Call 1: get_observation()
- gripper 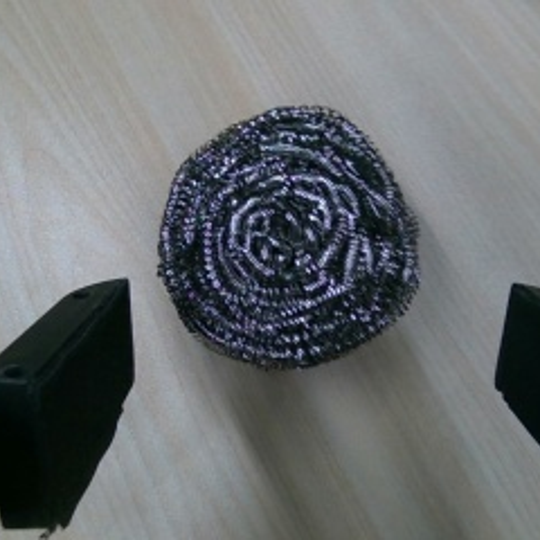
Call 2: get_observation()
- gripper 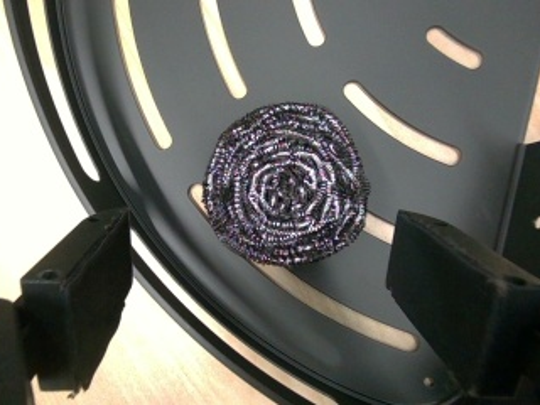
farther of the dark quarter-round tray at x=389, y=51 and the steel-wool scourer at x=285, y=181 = dark quarter-round tray
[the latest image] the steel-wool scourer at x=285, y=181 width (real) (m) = 0.055
